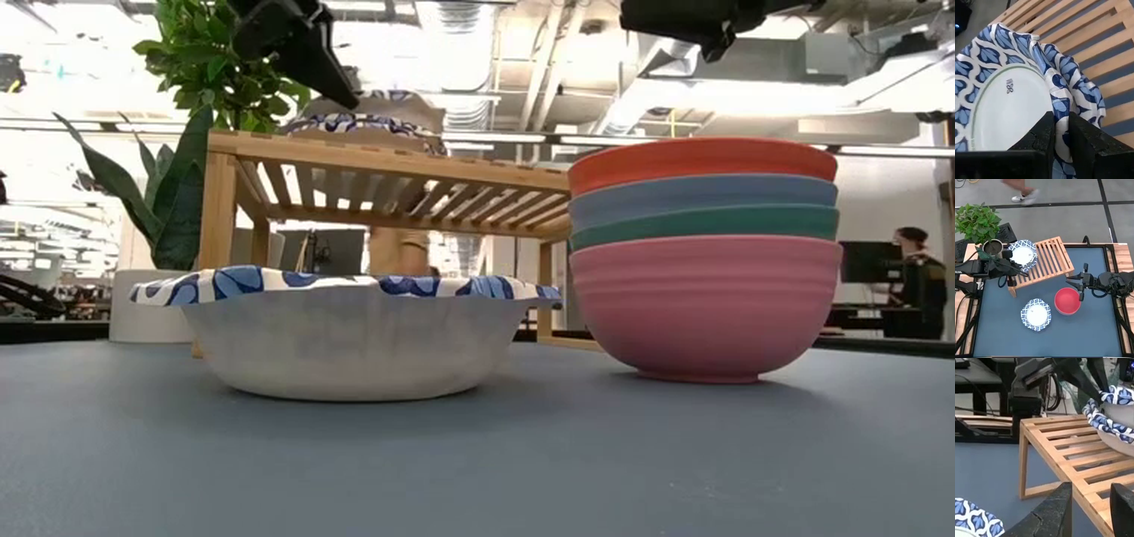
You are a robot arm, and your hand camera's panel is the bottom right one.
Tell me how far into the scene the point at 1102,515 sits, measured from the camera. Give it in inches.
9.7 inches
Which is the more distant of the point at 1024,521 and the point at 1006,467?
the point at 1006,467
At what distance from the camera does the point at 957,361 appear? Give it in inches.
40.4 inches
